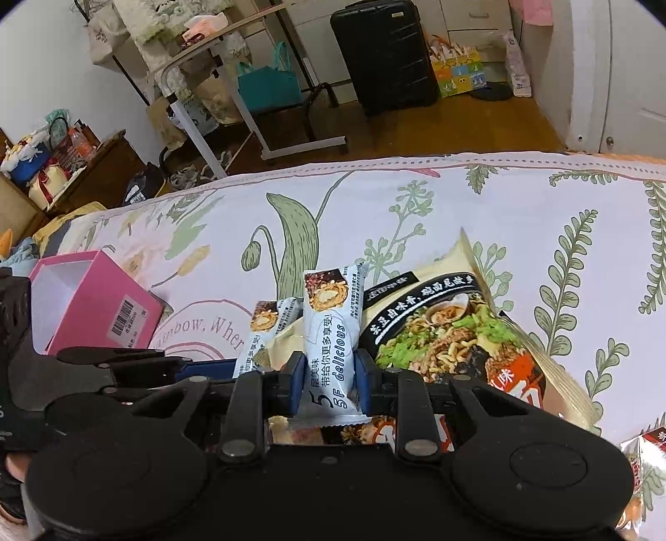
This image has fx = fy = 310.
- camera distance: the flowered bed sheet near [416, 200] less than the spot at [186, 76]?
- Yes.
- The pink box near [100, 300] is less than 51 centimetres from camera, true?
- Yes.
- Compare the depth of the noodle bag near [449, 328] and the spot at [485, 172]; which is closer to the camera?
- The noodle bag near [449, 328].
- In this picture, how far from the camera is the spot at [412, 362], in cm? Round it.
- 15 centimetres.
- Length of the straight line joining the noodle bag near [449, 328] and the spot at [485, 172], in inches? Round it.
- 8 inches.
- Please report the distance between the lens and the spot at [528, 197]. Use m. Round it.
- 0.23 metres.
